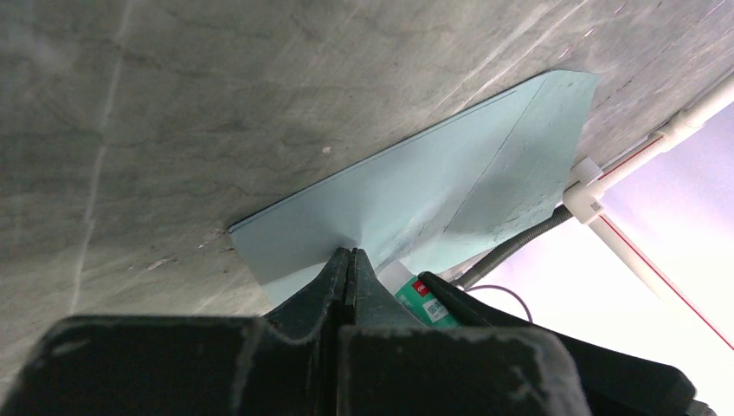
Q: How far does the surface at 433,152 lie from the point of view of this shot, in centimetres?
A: 11.9 cm
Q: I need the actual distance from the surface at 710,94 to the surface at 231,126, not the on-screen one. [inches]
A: 24.6 in
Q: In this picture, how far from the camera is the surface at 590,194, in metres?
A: 0.485 m
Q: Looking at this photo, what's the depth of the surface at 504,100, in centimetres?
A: 11.7 cm
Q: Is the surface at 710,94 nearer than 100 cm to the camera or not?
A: Yes
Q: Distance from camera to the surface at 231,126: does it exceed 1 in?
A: Yes
